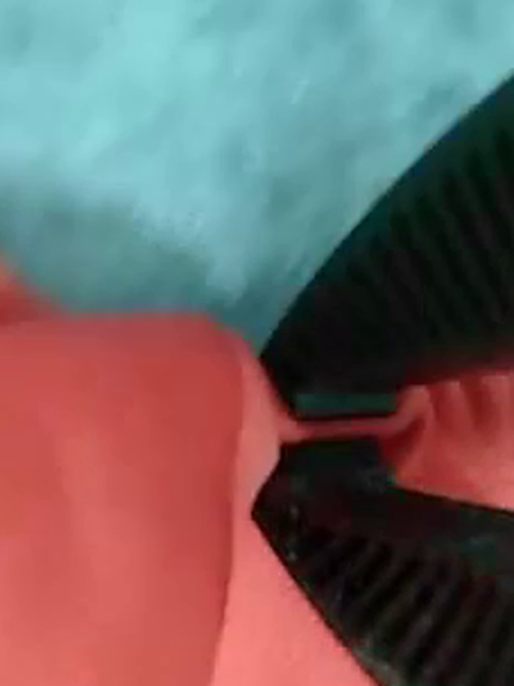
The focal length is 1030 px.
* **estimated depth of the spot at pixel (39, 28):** 10.3 centimetres
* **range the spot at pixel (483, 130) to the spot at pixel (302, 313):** 3.1 centimetres
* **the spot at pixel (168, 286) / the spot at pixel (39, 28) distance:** 3.0 centimetres
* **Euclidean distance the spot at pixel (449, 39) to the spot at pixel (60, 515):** 8.0 centimetres
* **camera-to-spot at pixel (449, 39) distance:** 14.0 centimetres
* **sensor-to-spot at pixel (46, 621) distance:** 10.8 centimetres
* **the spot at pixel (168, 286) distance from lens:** 11.5 centimetres
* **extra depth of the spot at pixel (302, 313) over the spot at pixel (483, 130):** 2.3 centimetres
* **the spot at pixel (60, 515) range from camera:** 10.8 centimetres
